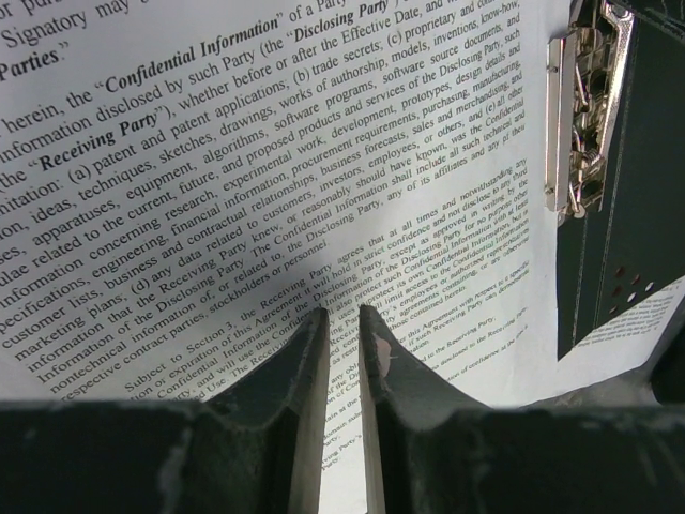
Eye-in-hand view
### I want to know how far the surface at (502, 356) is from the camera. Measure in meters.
~0.222 meters.

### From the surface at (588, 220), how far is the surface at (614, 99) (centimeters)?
~5.7 centimeters.

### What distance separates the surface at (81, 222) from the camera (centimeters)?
~10.1 centimeters.

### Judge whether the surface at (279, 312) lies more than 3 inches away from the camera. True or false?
True.

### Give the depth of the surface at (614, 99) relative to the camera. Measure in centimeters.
~17.8 centimeters.

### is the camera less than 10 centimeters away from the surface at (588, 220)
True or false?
False.

